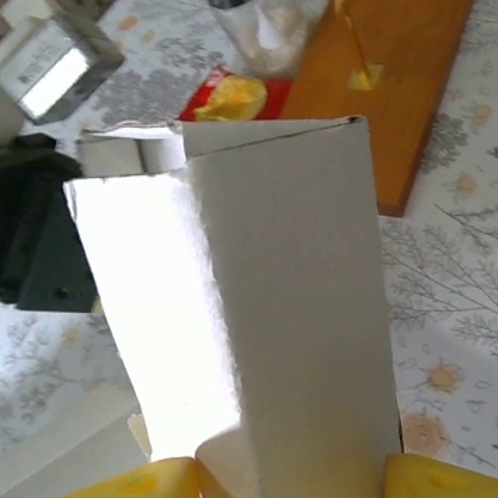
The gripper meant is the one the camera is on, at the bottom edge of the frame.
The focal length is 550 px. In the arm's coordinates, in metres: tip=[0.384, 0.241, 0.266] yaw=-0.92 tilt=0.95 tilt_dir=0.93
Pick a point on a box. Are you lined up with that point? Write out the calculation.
Box: pixel (288, 289)
Where the gripper would land if it went straight down: (291, 481)
Error right in the image ≈ 0.011 m
Error up in the image ≈ 0.023 m
Image right, in the arm's axes = (cos(yaw), sin(yaw)) = (cos(-0.92), sin(-0.92)) = (0.606, -0.796)
Image up, in the arm's axes = (-sin(yaw), cos(yaw)) = (0.796, 0.606)
Move = error right × image right + error up × image up = 0.011 × (0.606, -0.796) + 0.023 × (0.796, 0.606) = (0.025, 0.005) m
Target = tip + move = (0.384, 0.241) + (0.025, 0.005) = (0.409, 0.246) m
Length of the move = √(0.025² + 0.005²) = 0.025 m
Lined up (within 0.02 m)? 0.025 ≥ 0.02, so no
